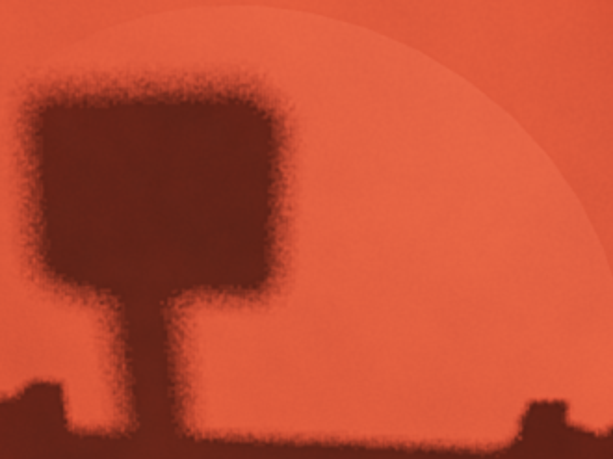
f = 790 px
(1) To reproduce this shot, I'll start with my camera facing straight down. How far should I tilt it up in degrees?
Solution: 20
